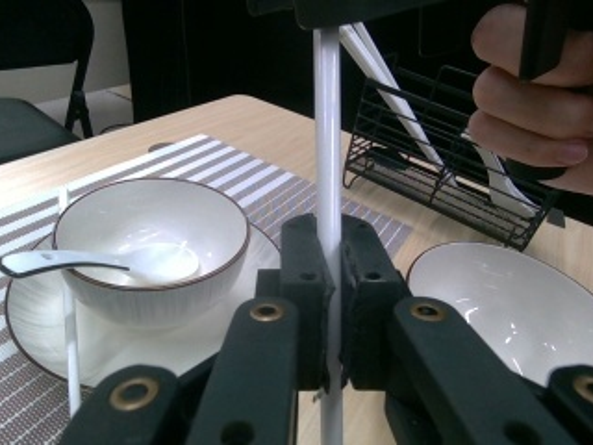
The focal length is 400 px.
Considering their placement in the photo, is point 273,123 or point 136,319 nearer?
point 136,319

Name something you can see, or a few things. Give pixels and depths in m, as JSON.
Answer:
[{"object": "saucer", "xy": [30, 321], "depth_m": 0.238}, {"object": "bowl", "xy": [152, 227], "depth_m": 0.290}, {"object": "chopstick", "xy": [327, 139], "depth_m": 0.089}, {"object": "white spoon", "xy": [78, 266], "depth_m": 0.205}]

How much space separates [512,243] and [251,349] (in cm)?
42.1

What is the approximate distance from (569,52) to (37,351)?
0.280 metres

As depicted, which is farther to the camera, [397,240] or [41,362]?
[397,240]

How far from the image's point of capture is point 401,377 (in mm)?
75

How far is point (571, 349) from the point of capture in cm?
23.1

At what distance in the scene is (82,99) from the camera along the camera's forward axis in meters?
0.925

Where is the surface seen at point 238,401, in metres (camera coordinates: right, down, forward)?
(-0.007, 0.023, 0.051)

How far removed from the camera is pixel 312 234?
3.80 inches

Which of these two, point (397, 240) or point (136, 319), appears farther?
point (397, 240)

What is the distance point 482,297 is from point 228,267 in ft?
0.529

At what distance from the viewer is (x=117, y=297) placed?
0.669 feet

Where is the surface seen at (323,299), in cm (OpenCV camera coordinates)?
(0.5, 1.5, 7.7)

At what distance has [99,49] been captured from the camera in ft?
5.701

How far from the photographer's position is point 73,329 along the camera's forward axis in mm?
220

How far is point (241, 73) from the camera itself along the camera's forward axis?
1.377 m

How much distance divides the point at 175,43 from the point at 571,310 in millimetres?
1487
